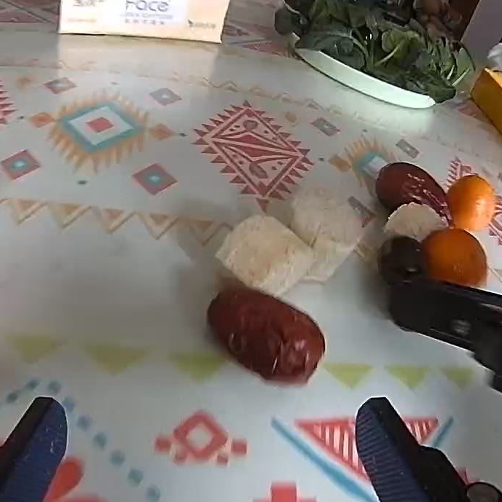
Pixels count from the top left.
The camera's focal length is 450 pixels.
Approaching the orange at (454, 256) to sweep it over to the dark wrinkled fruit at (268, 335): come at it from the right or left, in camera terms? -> right
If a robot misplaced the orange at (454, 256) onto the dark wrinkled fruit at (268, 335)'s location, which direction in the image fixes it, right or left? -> right
